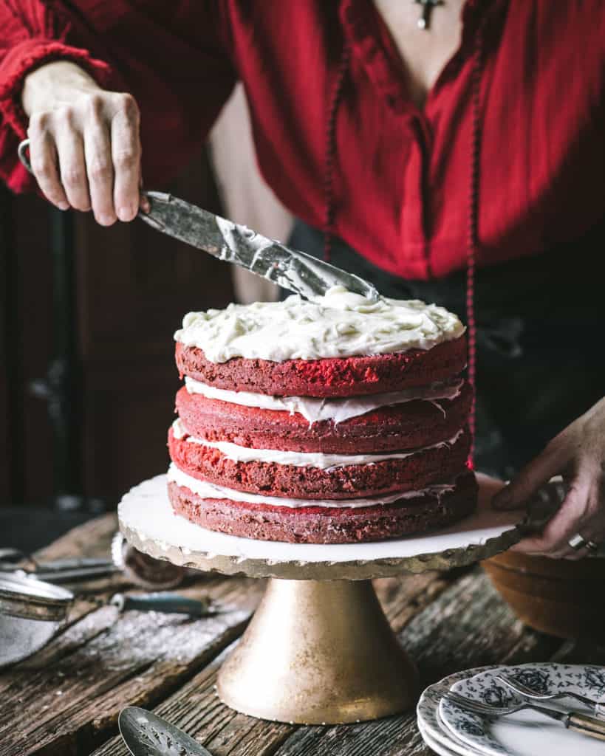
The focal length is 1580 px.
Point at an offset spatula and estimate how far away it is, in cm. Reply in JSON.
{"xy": [242, 245], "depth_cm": 111.4}
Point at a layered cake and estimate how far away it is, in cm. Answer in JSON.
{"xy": [322, 418], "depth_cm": 102.5}
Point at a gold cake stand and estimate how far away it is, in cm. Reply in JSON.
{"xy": [315, 608], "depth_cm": 107.6}
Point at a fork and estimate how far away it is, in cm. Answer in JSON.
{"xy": [542, 695], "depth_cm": 98.6}
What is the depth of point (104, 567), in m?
1.291
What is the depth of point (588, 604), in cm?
114.3
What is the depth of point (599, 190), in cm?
130.6
